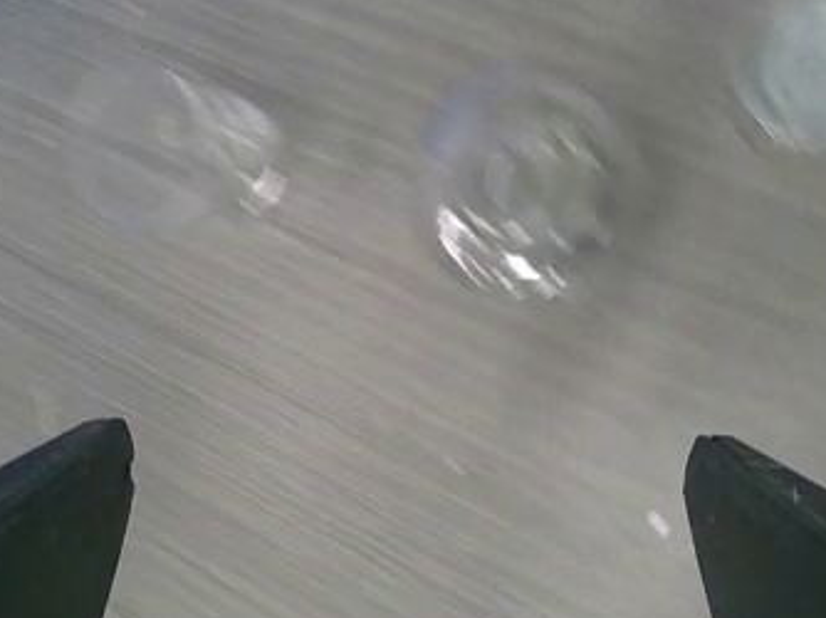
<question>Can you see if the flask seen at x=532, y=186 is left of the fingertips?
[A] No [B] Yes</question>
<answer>A</answer>
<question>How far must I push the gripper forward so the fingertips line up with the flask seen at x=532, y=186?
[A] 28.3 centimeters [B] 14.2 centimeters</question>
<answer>B</answer>
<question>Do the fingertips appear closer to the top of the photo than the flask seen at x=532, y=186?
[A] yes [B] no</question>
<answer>B</answer>
